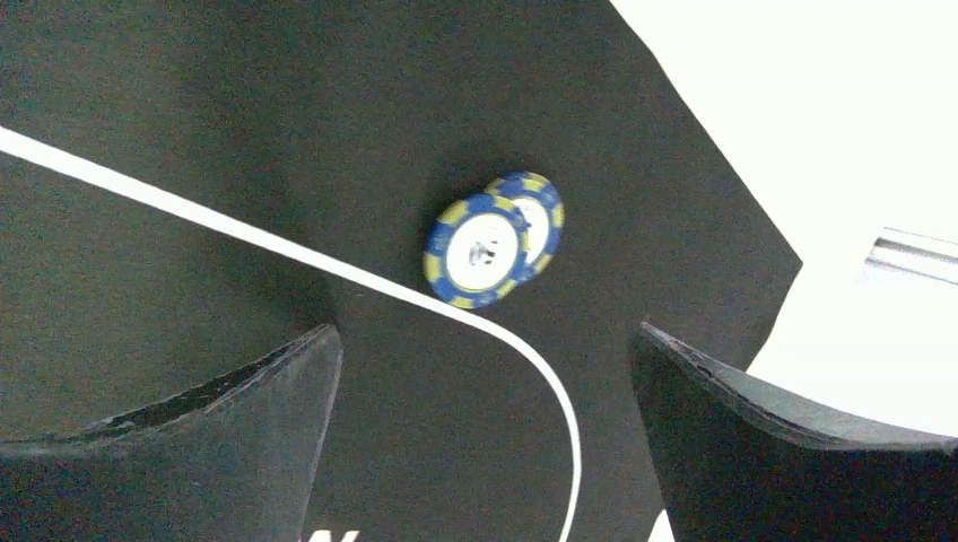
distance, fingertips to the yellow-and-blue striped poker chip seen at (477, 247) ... 29 mm
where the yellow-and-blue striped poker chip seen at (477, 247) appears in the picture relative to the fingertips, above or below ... above
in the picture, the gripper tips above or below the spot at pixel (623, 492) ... above
